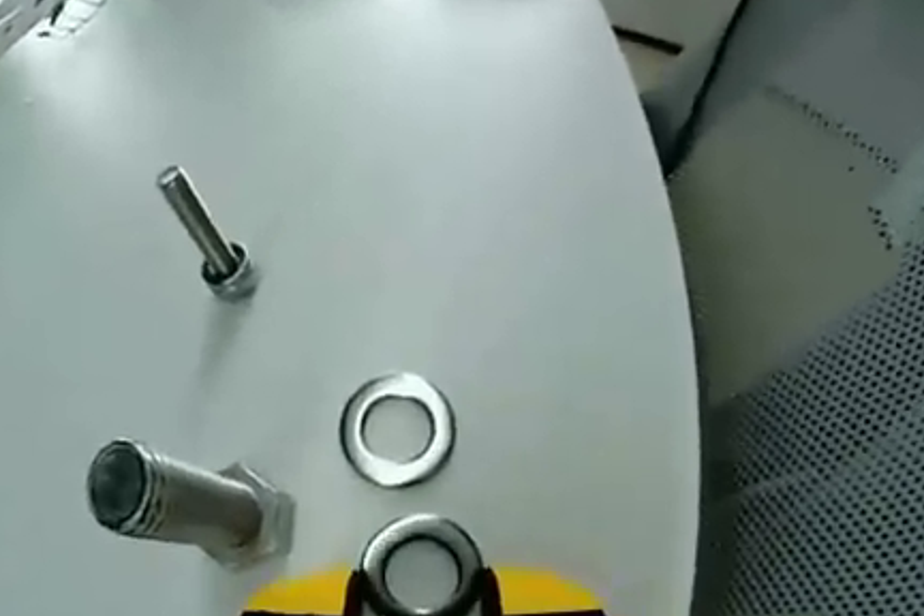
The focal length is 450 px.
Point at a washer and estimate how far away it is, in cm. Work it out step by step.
Position in the image: (401, 383)
Edges: (347, 455), (448, 405)
Size in pixels = √((448 − 347)² + (455 − 405)²) = 113 px
Actual size ≈ 3.6 cm
Depth = focal length × actual size / size in pixels = 450 × 3.6 / 113 = 14.3 cm
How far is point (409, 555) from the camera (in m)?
0.128
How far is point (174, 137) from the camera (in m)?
0.218
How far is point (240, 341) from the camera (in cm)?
16.0
